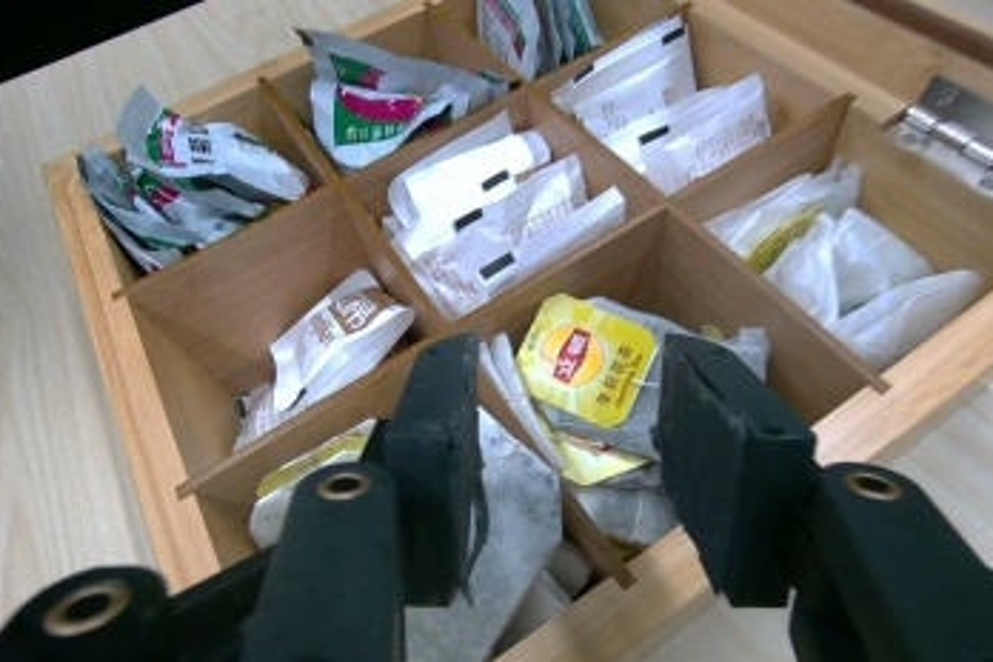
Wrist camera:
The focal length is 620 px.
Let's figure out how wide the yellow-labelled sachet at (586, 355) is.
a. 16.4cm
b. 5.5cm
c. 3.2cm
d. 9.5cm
c

